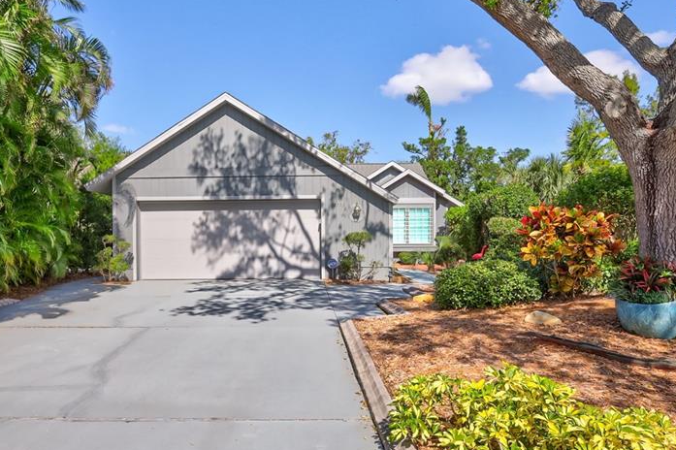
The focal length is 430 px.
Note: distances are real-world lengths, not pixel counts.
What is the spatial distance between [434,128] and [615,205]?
21.4 meters

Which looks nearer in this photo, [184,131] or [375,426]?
[375,426]

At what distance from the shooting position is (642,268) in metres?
5.42

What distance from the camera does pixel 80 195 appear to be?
1157 centimetres

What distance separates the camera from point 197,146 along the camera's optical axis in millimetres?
12260

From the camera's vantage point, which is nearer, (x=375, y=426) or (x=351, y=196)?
(x=375, y=426)

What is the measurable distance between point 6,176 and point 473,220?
10138mm

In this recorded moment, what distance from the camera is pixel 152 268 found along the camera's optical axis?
40.1 feet

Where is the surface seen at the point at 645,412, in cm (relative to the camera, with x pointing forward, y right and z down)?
(259, 173, 108)

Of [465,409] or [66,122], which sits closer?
[465,409]

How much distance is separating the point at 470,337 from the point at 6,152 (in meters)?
7.88

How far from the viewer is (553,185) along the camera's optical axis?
15.7m

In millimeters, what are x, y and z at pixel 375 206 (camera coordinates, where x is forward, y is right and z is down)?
(12674, 1032, -515)

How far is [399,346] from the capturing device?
17.0 ft

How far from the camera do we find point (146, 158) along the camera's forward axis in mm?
12112

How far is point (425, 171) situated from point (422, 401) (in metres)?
27.6

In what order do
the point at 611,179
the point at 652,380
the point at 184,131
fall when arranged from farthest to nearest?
the point at 184,131, the point at 611,179, the point at 652,380

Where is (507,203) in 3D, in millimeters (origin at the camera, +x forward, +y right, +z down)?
(10225, 3766, -459)

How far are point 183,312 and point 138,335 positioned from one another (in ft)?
5.24

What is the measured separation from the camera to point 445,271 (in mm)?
7687

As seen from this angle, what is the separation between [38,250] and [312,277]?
279 inches

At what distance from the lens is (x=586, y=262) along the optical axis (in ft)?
23.2

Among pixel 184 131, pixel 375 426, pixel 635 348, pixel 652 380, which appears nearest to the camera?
pixel 375 426
